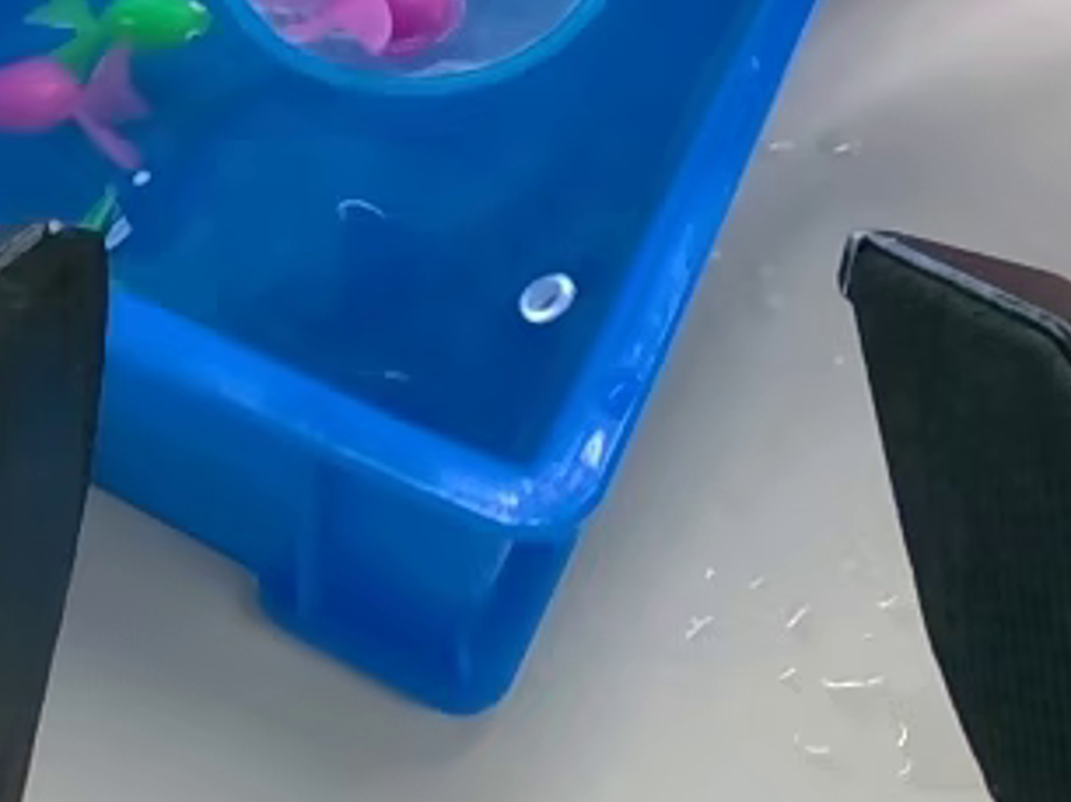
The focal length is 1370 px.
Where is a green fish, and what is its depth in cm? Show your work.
Pixel: (148, 19)
Endpoints: (33, 13), (180, 45)
Size in pixels = √((180 - 33)² + (45 - 13)²) = 150 px
Real size ≈ 3.2 cm
Distance from the camera = focal length × real size / size in pixels = 1370 × 3.2 / 150 = 29.2 cm
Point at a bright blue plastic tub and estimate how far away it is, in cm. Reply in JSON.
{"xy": [344, 408], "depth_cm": 17.8}
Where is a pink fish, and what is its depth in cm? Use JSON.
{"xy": [26, 99], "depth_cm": 26.6}
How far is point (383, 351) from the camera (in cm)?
24.9
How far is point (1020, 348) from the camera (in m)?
0.075
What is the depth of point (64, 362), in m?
0.085
